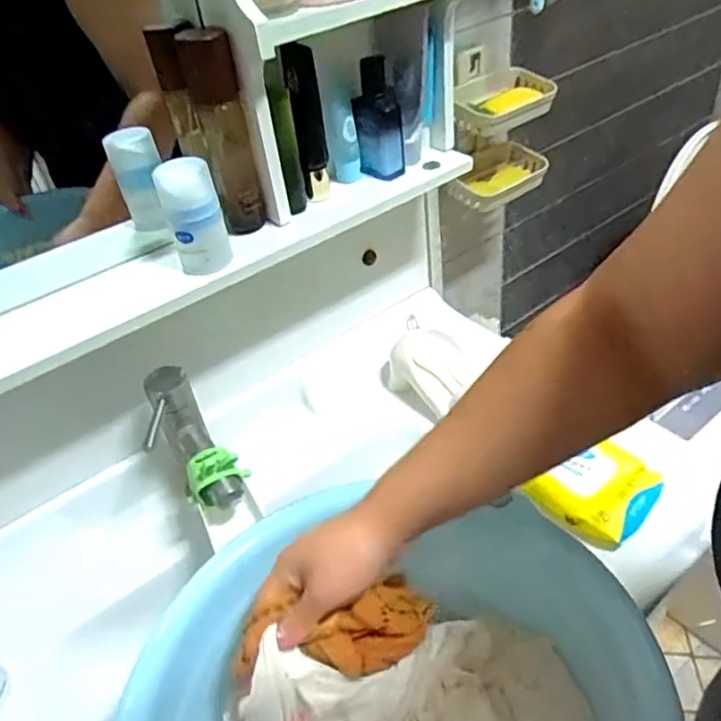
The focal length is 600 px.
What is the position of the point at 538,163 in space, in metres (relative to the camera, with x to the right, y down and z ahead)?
(0.233, -0.258, 0.789)

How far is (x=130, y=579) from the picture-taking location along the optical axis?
66.7cm

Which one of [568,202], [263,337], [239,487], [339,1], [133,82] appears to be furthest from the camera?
[568,202]

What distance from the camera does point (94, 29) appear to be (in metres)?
0.812

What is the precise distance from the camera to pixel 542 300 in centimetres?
109.1

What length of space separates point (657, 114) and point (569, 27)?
12.16 inches

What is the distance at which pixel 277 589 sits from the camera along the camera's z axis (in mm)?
427

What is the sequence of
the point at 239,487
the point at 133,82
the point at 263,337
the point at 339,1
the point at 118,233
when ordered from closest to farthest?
1. the point at 339,1
2. the point at 239,487
3. the point at 118,233
4. the point at 263,337
5. the point at 133,82

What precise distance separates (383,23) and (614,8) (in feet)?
1.681

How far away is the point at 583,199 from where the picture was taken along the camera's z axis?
102.5 centimetres

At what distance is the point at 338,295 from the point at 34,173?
2.153 ft

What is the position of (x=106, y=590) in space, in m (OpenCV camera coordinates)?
(-0.277, 0.250, 0.654)

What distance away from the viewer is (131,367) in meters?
0.623

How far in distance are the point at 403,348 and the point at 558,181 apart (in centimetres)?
42.7

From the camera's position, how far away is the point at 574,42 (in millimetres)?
846

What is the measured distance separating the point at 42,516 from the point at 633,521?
59.7 cm

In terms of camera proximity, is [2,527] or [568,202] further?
[568,202]

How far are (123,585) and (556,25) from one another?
0.888 metres

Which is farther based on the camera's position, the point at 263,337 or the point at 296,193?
the point at 263,337

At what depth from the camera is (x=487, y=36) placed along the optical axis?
742mm

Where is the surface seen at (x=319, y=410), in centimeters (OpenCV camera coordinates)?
(-5.3, 6.4, 78.0)

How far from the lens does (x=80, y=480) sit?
2.110ft
